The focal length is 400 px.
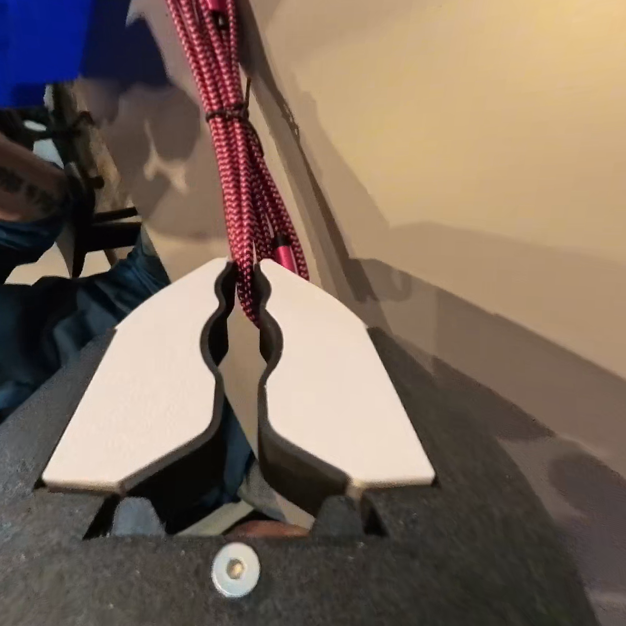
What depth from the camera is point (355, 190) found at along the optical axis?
148 millimetres

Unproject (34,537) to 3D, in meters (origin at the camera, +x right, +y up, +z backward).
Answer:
(-0.040, -0.032, -0.053)

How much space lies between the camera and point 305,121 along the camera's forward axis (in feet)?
0.495

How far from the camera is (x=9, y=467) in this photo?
0.059 metres

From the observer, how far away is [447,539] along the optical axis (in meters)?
0.062

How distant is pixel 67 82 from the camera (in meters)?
0.267

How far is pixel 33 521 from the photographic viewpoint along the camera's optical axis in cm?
5.4

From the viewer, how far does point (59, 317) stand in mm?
480

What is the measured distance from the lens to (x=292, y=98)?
5.93 inches

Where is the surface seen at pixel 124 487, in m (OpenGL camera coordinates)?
(-0.030, -0.027, -0.060)

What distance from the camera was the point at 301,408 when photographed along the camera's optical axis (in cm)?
7.8

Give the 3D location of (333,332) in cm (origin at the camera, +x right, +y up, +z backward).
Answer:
(0.3, -0.4, -9.6)
